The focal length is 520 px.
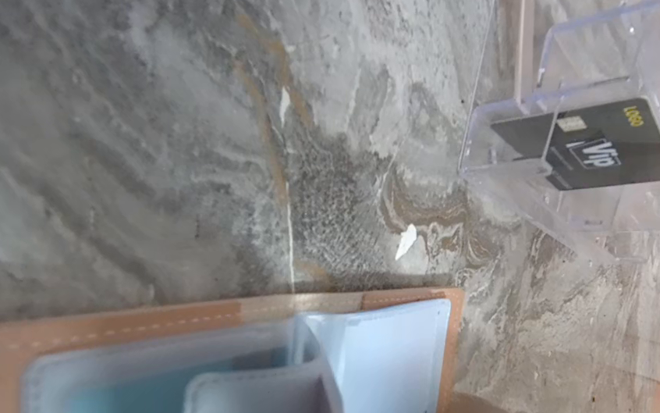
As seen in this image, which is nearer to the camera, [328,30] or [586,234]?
[328,30]

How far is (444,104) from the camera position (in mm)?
179

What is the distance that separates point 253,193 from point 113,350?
0.043 metres

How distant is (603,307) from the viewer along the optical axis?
35.3cm

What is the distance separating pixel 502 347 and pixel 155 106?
7.31 inches

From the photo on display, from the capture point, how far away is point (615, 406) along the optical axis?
432 millimetres

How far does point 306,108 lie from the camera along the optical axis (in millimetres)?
136

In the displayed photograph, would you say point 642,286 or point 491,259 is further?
point 642,286

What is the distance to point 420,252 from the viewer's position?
177 mm

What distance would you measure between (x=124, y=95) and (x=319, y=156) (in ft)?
0.160

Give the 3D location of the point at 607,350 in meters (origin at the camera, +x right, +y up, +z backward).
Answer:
(0.222, -0.106, -0.382)

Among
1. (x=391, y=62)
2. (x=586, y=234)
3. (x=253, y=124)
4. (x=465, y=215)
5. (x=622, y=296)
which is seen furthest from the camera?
(x=622, y=296)

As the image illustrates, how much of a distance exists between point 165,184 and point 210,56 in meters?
0.026

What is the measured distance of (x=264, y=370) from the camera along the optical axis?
0.398 ft

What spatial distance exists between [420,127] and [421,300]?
5.1cm

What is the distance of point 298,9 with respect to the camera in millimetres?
132

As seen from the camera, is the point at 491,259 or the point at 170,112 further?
the point at 491,259

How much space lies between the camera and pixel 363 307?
5.93 inches

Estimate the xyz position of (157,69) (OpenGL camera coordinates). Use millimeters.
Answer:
(-31, 22, -110)

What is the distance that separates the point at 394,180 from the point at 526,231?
10.4 centimetres

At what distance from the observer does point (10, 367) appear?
0.302ft

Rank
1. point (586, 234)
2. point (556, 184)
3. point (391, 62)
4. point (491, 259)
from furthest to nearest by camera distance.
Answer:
point (586, 234) > point (556, 184) > point (491, 259) > point (391, 62)

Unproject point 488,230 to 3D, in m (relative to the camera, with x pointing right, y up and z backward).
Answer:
(0.066, -0.010, -0.211)
